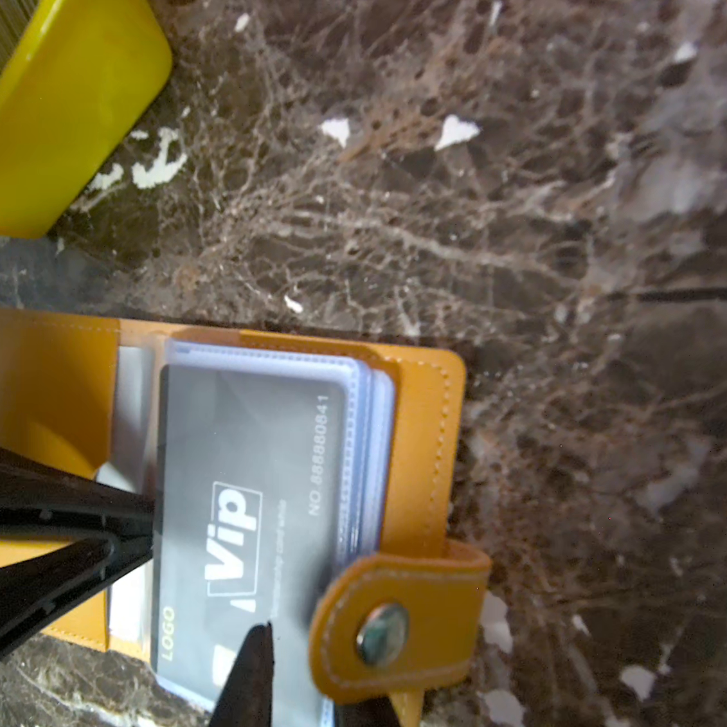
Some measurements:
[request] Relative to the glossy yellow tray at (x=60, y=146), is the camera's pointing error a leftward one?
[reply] no
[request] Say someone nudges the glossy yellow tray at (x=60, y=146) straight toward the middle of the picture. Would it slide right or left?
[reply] right
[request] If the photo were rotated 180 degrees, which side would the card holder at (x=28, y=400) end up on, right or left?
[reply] right
